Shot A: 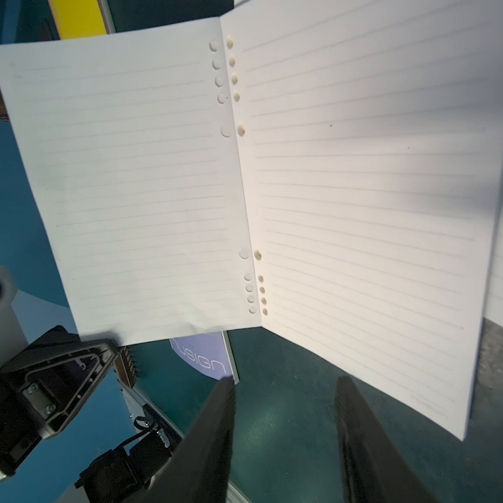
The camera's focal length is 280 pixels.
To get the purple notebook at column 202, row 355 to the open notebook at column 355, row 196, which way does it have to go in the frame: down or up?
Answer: up
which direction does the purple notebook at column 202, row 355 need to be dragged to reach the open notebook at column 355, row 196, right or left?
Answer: right
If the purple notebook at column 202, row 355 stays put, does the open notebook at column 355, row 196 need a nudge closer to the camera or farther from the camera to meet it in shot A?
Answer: farther
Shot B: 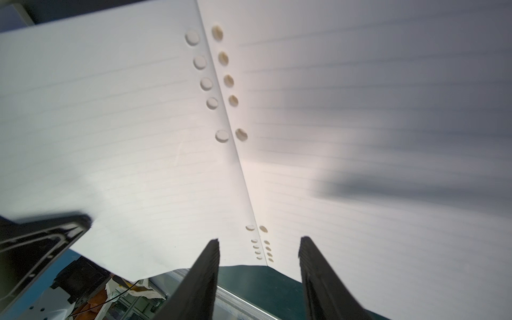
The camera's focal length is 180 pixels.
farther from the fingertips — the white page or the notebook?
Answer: the white page
